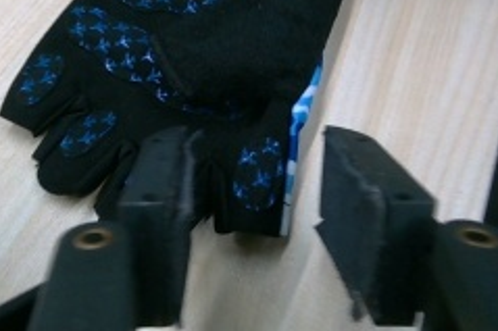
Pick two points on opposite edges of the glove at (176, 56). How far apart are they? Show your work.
Real span ≈ 8.0 cm
Edge pixels: (54, 26), (303, 87)
Apparent span = √((303 − 54)² + (87 − 26)²) = 256 px
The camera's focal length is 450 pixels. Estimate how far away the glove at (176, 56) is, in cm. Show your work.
Depth = focal length × real span / apparent span = 450 × 8.0 / 256 = 14.1 cm
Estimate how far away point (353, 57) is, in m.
0.15
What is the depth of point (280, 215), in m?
0.11
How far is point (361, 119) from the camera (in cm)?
13.6
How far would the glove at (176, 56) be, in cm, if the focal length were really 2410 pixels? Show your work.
Depth = focal length × real span / apparent span = 2410 × 8.0 / 256 = 75.3 cm
